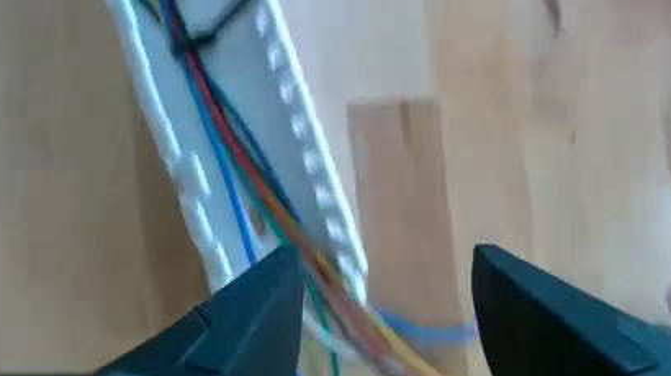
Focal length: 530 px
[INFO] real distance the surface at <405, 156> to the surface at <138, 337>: 5.2 inches.
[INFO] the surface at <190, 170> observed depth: 8.2 inches.
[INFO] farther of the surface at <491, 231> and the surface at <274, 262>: The surface at <491, 231>.
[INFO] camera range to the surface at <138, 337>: 8.0 inches.
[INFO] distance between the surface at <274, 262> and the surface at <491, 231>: 6.8 inches.
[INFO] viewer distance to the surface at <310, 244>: 8.7 inches.
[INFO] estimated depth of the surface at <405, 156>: 9.2 inches.
